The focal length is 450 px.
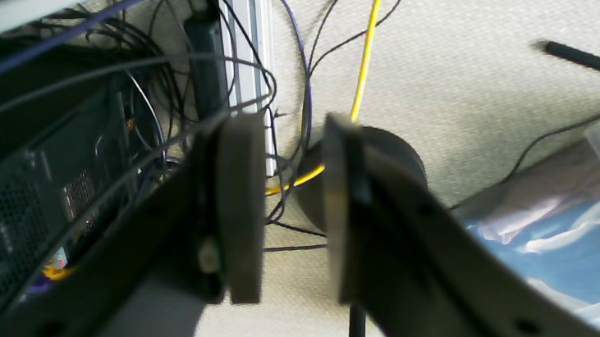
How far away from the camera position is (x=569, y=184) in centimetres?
63.2

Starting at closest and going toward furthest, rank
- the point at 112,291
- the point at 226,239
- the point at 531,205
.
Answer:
the point at 112,291 < the point at 226,239 < the point at 531,205

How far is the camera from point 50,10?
20.3cm

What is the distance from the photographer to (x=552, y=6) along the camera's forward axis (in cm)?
57.8

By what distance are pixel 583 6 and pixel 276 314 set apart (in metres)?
0.80

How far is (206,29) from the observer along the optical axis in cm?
61.0

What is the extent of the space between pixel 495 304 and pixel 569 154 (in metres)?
0.71

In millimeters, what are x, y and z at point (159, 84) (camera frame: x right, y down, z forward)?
(-220, -131, 697)

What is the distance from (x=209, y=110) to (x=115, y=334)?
0.63 m

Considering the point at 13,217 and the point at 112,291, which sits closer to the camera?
the point at 112,291

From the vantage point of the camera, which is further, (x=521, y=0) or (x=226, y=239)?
(x=521, y=0)

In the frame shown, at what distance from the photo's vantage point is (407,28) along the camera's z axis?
620 mm

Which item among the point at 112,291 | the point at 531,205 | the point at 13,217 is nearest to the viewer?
the point at 112,291

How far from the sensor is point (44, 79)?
586 millimetres

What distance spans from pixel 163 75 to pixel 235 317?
60.0cm

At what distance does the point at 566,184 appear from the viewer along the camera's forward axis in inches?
24.91

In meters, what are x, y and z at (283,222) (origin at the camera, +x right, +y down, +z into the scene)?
(-0.031, 0.099, 0.823)

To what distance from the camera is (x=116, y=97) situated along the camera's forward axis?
0.62m

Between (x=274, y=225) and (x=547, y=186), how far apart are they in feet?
1.47

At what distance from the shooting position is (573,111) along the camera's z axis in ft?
2.13

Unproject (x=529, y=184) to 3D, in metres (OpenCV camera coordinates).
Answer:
(0.346, 0.024, 0.684)

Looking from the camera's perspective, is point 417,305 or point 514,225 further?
point 514,225

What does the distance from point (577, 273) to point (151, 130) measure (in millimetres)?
632
